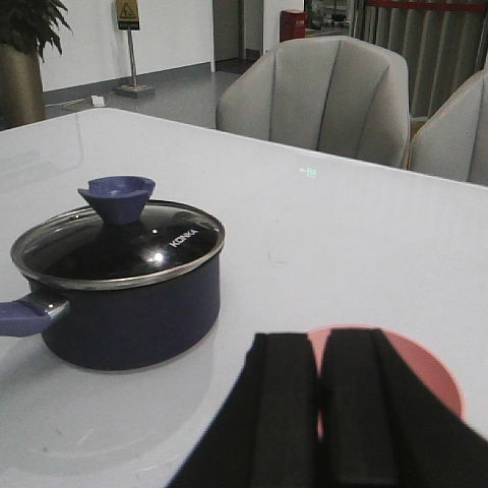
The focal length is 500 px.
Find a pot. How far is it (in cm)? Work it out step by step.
Pixel: (121, 269)
Endpoints: (17, 239), (218, 308)
Size in the image = √((218 − 17)² + (308 − 239)²) = 213 px
Real size ≈ 17.8 cm
Depth = focal length × real size / size in the image = 500 × 17.8 / 213 = 41.8 cm
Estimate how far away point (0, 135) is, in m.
0.94
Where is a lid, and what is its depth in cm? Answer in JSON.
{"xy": [76, 251], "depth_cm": 39.7}
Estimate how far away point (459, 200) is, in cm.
79.2
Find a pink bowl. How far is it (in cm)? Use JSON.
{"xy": [422, 361], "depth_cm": 38.7}
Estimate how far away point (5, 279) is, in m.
0.54
